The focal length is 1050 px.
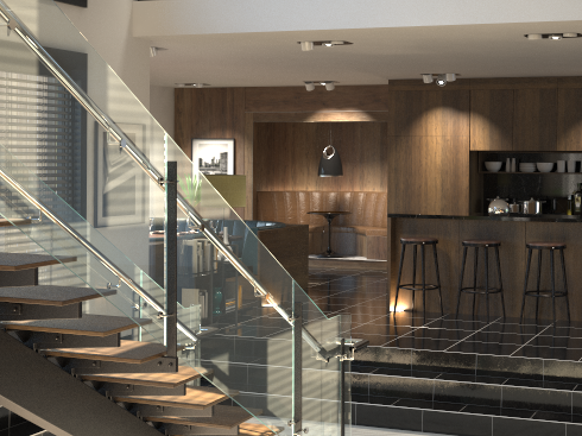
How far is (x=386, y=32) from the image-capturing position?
29.4ft

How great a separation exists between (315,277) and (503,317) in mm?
4111

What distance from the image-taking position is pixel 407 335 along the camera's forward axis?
961 cm

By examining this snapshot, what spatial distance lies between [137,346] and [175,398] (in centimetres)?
53

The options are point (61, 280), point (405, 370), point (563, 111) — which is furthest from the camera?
point (563, 111)

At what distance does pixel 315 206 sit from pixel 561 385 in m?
8.75

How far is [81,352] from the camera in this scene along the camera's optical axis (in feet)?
17.0

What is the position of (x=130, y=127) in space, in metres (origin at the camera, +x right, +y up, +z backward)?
(-0.73, 0.41, -4.84)

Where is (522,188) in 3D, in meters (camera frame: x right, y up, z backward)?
(3.17, 0.40, -14.28)

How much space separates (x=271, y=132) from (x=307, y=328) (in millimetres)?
10114

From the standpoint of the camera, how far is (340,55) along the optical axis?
1097 centimetres

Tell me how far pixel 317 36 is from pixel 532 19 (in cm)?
207

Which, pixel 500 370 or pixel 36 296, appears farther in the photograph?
pixel 500 370

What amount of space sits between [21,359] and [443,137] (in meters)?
9.61

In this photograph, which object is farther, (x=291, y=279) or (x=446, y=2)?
(x=446, y=2)

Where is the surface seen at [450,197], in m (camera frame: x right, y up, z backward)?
(2.13, 0.27, -13.90)

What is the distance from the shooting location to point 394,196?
14.2 m

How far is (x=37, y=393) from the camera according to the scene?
5139 millimetres

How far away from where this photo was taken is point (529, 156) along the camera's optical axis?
14.2m

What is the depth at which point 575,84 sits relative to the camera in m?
13.1

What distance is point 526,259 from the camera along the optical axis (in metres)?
10.6

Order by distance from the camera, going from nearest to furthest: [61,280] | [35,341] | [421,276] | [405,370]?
[35,341] → [61,280] → [405,370] → [421,276]

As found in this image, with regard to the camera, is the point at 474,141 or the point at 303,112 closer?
the point at 474,141
